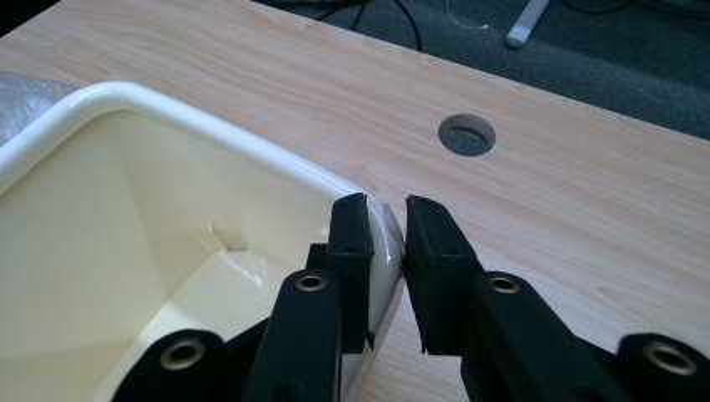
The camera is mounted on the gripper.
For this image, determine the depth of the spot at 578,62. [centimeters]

Estimated at 129.0 cm.

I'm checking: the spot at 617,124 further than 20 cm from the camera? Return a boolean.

true

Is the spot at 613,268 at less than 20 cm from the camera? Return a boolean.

false

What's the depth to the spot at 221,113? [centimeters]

About 35.4 cm from the camera.

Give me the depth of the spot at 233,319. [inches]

About 9.5 in.

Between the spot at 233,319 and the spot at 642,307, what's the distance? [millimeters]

273 mm

